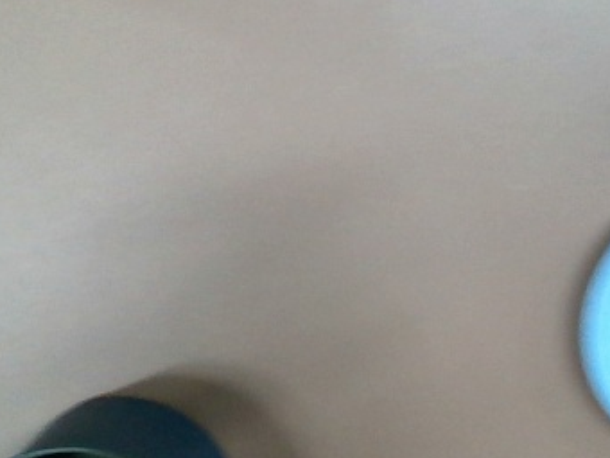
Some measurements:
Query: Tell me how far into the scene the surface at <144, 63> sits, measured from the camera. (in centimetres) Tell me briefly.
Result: The depth at the surface at <144, 63> is 44.8cm.
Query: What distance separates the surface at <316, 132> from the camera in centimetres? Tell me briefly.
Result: The depth of the surface at <316, 132> is 44.5cm.
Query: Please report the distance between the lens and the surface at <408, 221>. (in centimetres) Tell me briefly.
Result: The surface at <408, 221> sits 45.0cm from the camera.
